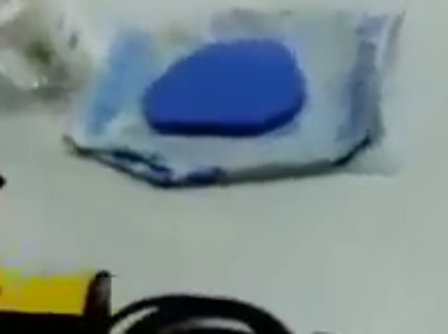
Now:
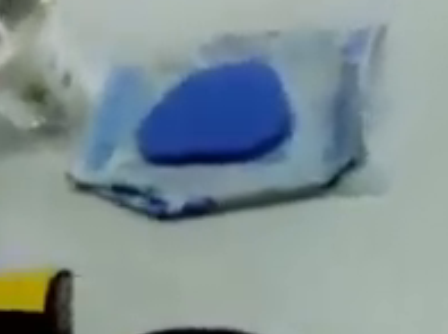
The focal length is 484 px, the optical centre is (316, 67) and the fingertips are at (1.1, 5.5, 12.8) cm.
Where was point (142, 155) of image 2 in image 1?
[146, 122]
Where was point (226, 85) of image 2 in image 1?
[236, 59]
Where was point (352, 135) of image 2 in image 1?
[369, 113]
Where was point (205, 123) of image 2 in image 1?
[215, 96]
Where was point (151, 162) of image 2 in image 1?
[156, 130]
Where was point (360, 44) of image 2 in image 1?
[376, 27]
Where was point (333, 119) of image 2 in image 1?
[349, 97]
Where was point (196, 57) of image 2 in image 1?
[206, 31]
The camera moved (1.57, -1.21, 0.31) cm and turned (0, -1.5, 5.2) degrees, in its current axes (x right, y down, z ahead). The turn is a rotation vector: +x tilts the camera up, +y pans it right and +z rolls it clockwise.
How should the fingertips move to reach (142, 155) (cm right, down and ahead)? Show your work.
In image 1: (146, 122)
Lens distortion: too large to triangulate
Depth by eye: about 28.8 cm
Right of the camera: about -11.0 cm
Down from the camera: about 5.6 cm
Offset = (right, down, depth) - fingertips = (-11.0, 5.6, 28.8) - (1.1, 5.5, 12.8) = (-12.1, 0.1, 16.0) cm
Would the fingertips close on that exact spot? no
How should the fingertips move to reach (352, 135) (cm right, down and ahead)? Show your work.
In image 1: (369, 113)
Lens distortion: small
Without the rotation = (369, 113) rotated by (0, 1.5, -5.2) degrees = (386, 108)
Disparity in x = 386 - 352 = 34 px
Pixels from centre = 386 - 316 = 70 px
Depth = (focal length * move right - pixels from centre * move ahead) / disparity = (484 * 1.57 - 70 * 0.31) / 34 = (759.88 - 21.7) / 34 = 738.18 / 34 = 21.7 cm
Right of the camera = (x - centre x) * depth / focal length = (352 - 316) * 21.7 / 484 = 1.6 cm
Down from the camera = (y - centre y) * depth / focal length = (135 - 67) * 21.7 / 484 = 3.0 cm
Offset = (right, down, depth) - fingertips = (1.6, 3.0, 21.7) - (1.1, 5.5, 12.8) = (0.5, -2.5, 8.9) cm
Would the fingertips close on that exact spot? no
